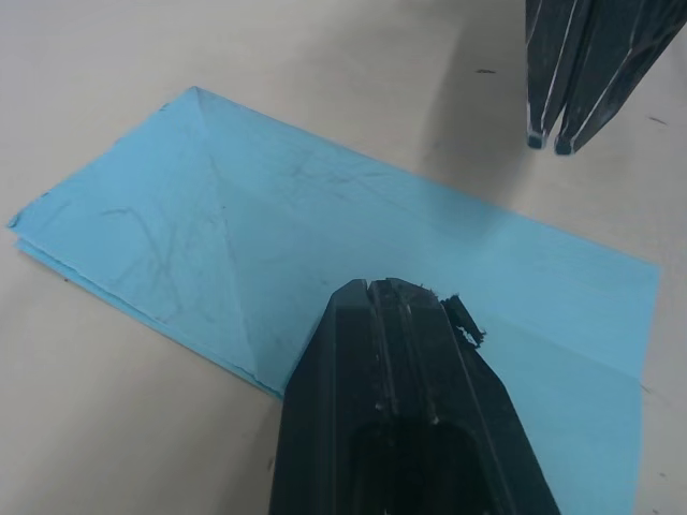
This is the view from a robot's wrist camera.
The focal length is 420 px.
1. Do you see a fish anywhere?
No
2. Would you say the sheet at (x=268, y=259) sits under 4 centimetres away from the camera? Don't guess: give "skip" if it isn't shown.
No
